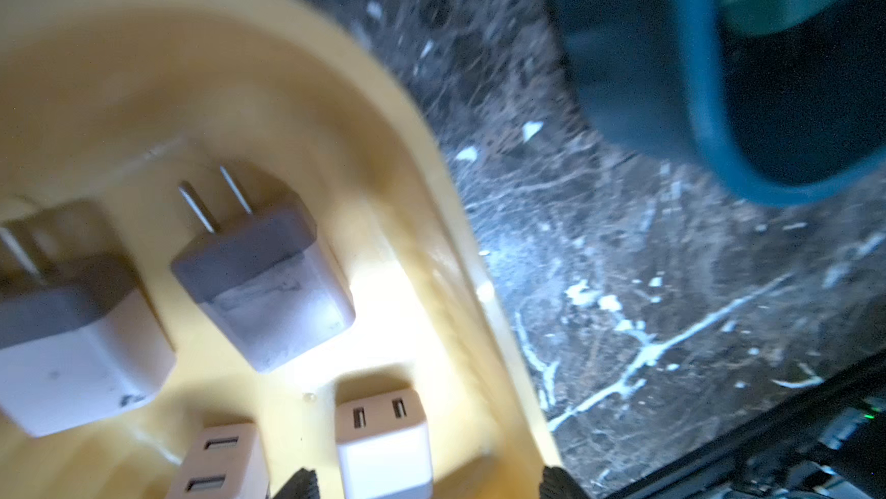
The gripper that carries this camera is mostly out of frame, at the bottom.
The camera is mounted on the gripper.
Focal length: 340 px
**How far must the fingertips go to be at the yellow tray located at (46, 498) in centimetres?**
Around 12.6 cm.

